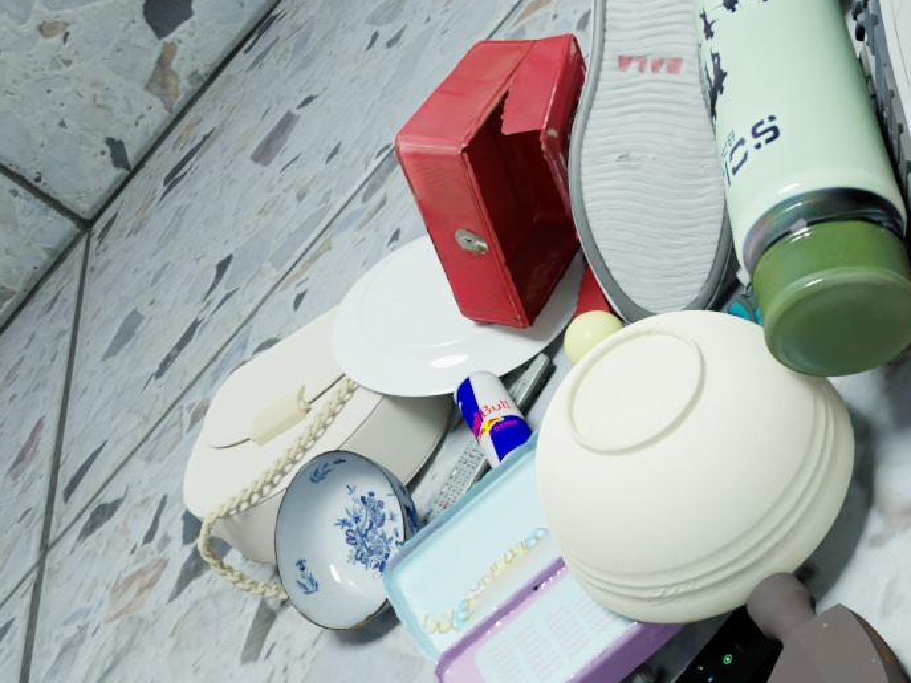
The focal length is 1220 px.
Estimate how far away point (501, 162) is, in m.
0.735
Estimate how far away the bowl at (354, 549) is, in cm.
79.5
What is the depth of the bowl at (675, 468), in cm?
54.7
